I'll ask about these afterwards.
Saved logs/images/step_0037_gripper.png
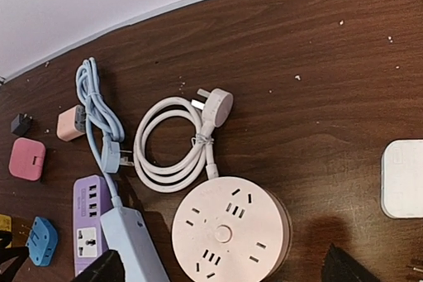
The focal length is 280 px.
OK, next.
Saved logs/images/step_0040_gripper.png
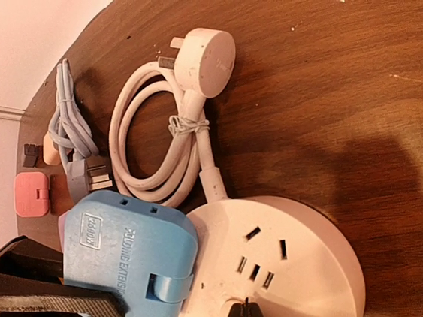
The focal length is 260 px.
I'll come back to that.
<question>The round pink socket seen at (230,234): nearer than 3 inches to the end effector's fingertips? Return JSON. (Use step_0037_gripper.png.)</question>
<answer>{"result": false}</answer>
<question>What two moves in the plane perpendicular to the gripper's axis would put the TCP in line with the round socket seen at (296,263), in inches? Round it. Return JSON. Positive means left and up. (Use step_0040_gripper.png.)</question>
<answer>{"left_in": -1, "up_in": 1}</answer>
